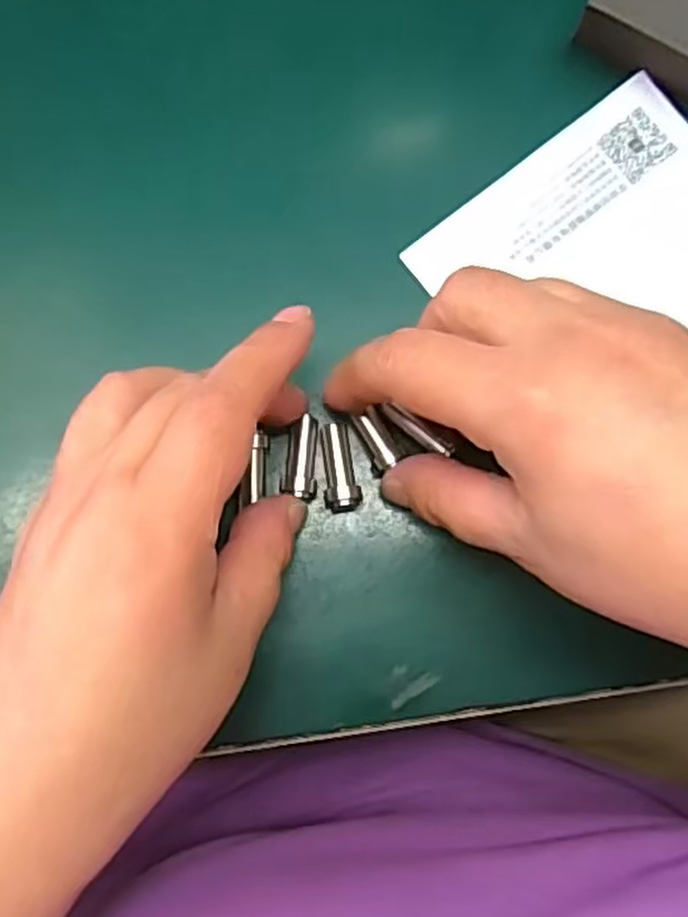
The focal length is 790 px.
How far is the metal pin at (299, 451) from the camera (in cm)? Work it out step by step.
Opposite edges: (306, 412), (298, 499)
Real size ≈ 2.7 cm
Apparent size = √((306 - 298)² + (499 - 412)²) = 87 px
Distance = focal length × real size / apparent size = 790 × 2.7 / 87 = 24.5 cm
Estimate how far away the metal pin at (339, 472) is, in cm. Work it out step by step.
Opposite edges: (340, 422), (343, 513)
Real size ≈ 2.8 cm
Apparent size = √((343 - 340)² + (513 - 422)²) = 91 px
Distance = focal length × real size / apparent size = 790 × 2.8 / 91 = 24.3 cm
